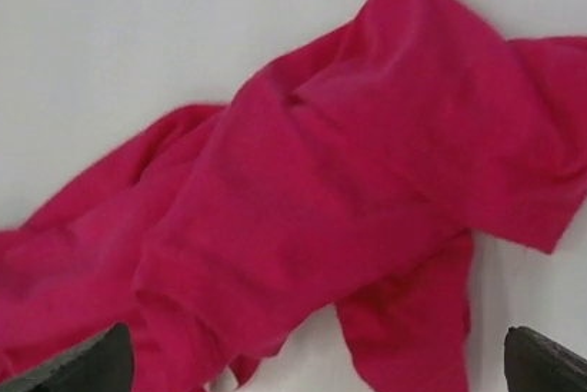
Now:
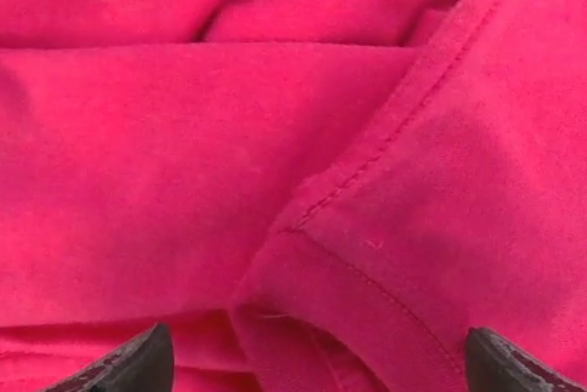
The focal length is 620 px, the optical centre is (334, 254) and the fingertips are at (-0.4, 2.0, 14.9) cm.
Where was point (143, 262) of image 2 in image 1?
[109, 288]
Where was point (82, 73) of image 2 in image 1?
[91, 218]
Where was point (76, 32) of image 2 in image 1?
[89, 202]
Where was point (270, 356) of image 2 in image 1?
[154, 322]
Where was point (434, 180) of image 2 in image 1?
[182, 217]
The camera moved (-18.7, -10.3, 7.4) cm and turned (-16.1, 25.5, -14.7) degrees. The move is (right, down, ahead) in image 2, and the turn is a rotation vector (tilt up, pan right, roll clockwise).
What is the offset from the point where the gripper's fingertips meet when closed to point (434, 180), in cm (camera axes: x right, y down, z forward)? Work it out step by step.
Same point in image 1: (182, 217)
Lens distortion: small
Corrected for the turn = (182, 217) rotated by (16.1, -25.5, 14.7) degrees = (-152, -98)
Parallax in x = -152 - 434 = -586 px
Pixels from centre = -152 - 334 = -486 px
Depth = (focal length * move right - pixels from centre * move ahead) / parallax = (620 * (-18.7) - (-486) * 7.4) / (-586) = (-11594 - (-3596.4)) / (-586) = -7997.6 / (-586) = 13.6 cm
Right of the camera = (x - centre x) * depth / focal length = (434 - 334) * 13.6 / 620 = 2.2 cm
Down from the camera = (y - centre y) * depth / focal length = (180 - 254) * 13.6 / 620 = -1.6 cm
From the fingertips = (right, down, depth) - fingertips = (2.2, -1.6, 13.6) - (-0.4, 2.0, 14.9) = (2.6, -3.6, -1.3) cm
Between the fingers? no
